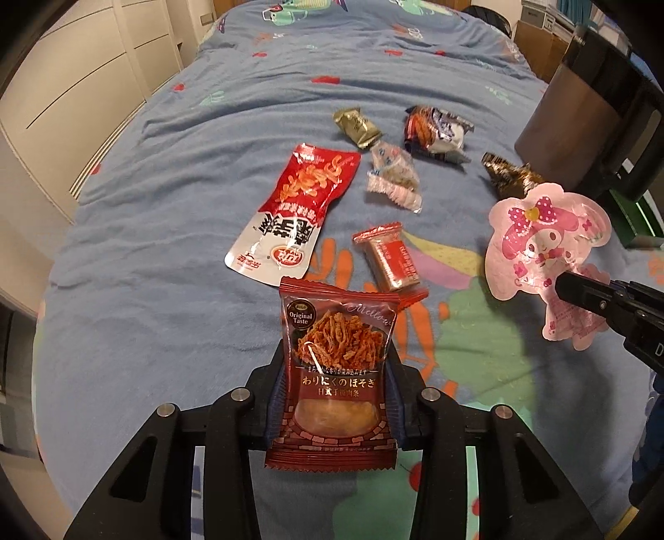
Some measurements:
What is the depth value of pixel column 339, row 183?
20.0 cm
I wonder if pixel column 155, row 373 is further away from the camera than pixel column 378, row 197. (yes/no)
No
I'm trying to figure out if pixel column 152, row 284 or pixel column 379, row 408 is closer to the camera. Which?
Pixel column 379, row 408
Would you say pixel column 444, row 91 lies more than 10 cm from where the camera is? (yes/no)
Yes
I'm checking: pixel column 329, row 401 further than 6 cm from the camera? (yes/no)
Yes
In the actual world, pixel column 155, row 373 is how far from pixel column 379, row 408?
16.0 cm
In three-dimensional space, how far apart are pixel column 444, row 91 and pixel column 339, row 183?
28.3 cm
